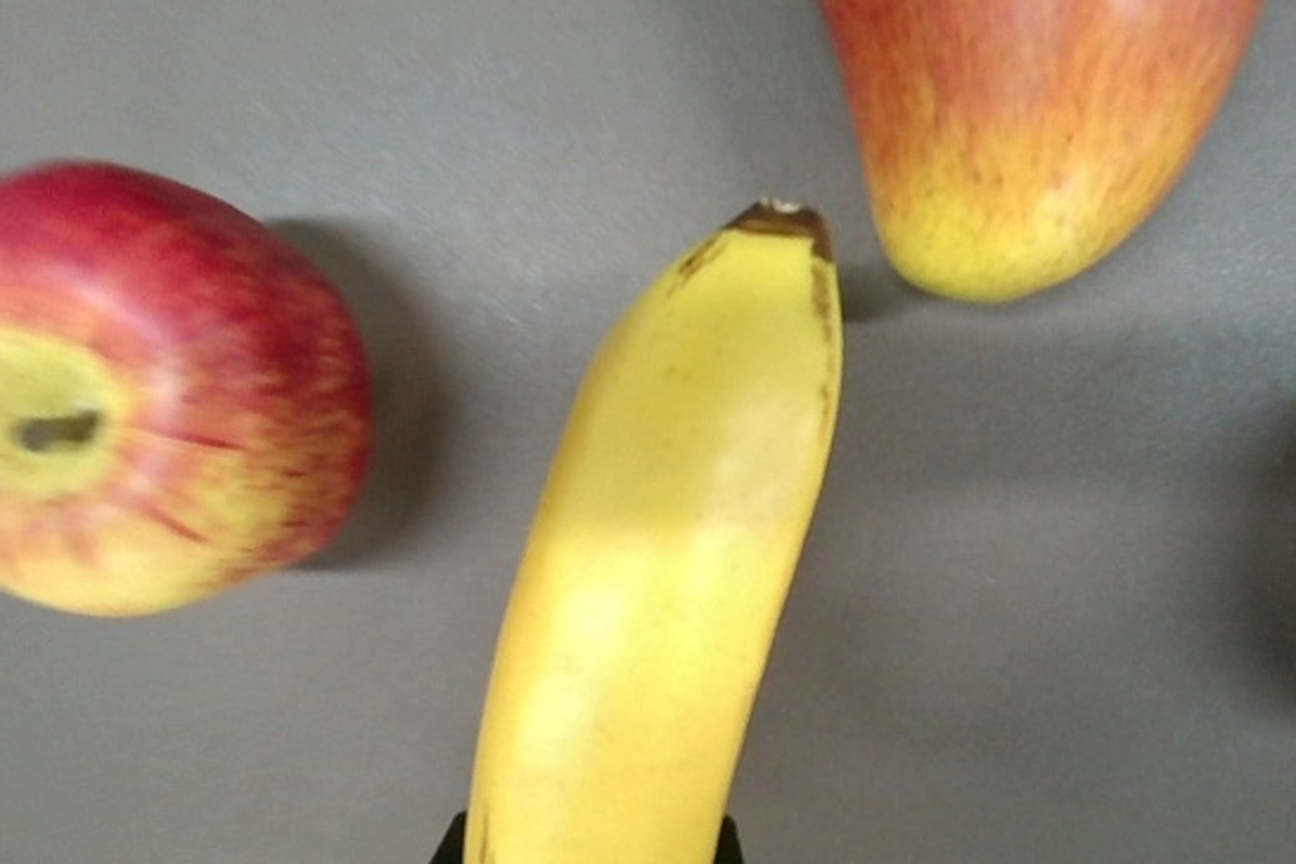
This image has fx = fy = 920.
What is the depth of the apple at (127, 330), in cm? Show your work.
Actual size ≈ 6.7 cm
Edges: (127, 169), (127, 614)
Size in the image = 614 - 169 = 445 px
Distance from the camera = focal length * actual size / size in the image = 920 * 6.7 / 445 = 13.9 cm
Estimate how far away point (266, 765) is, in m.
0.213
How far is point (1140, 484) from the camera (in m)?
0.184
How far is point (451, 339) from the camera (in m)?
0.188
